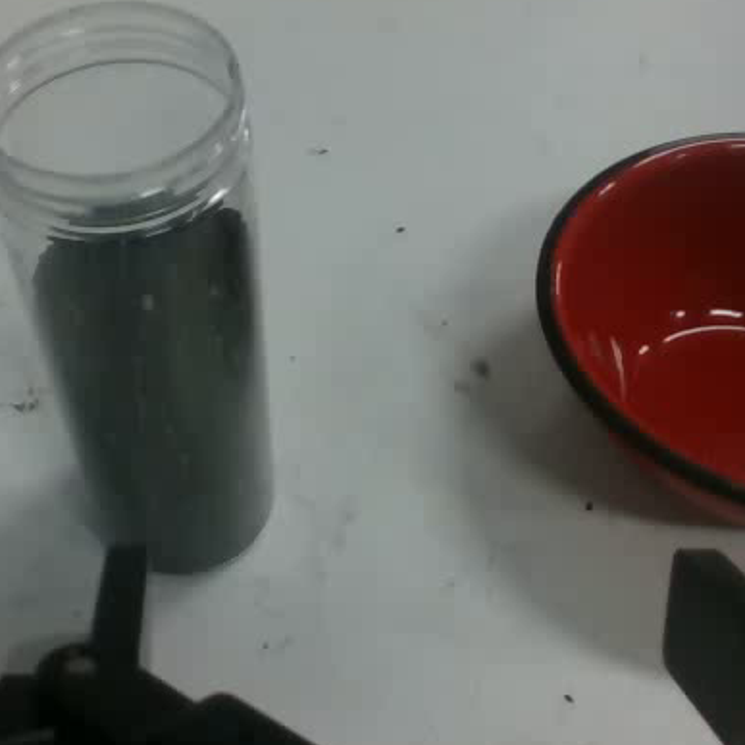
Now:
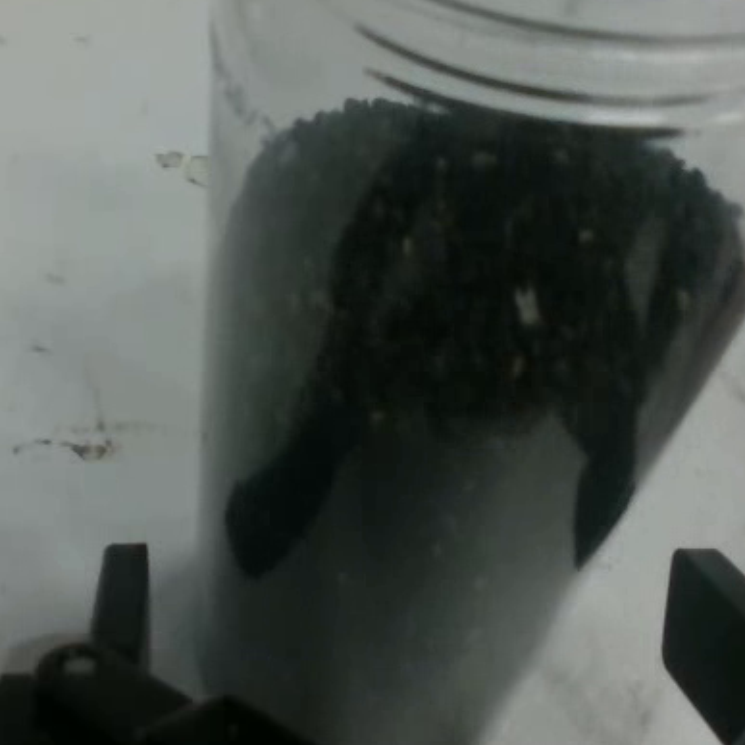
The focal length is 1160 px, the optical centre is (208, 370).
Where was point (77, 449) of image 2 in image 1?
[18, 407]
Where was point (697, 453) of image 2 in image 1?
[396, 364]
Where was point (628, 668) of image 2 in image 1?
[342, 492]
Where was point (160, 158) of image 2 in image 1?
hidden
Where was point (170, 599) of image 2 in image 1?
[76, 486]
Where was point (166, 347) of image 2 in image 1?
hidden
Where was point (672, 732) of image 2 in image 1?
[365, 523]
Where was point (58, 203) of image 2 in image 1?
out of view
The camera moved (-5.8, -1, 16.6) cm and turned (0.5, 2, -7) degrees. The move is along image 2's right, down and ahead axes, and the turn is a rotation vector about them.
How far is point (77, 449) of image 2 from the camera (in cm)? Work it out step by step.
In image 1: (18, 407)
Lens distortion: small
With the camera's turn undone = (18, 407) rotated by (-0.5, -2, 7) degrees = (-28, 391)
Shift in x = -28 − 77 = -105 px
Pixels from centre = -28 − 208 = -236 px
Depth = (focal length × move right − pixels from centre × move ahead) ÷ shift = (1160 × (-5.8) − (-236) × 16.6) ÷ (-105) = (-6728 − (-3917.6)) ÷ (-105) = -2810.4 ÷ (-105) = 26.8 cm
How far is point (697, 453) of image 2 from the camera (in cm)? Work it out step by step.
In image 1: (396, 364)
Lens distortion: small
With the camera's turn undone = (396, 364) rotated by (-0.5, -2, 7) degrees = (353, 394)
Shift in x = 353 − 697 = -344 px
Pixels from centre = 353 − 208 = 145 px
Depth = (focal length × move right − pixels from centre × move ahead) ÷ shift = (1160 × (-5.8) − 145 × 16.6) ÷ (-344) = (-6728 − 2407) ÷ (-344) = -9135 ÷ (-344) = 26.6 cm
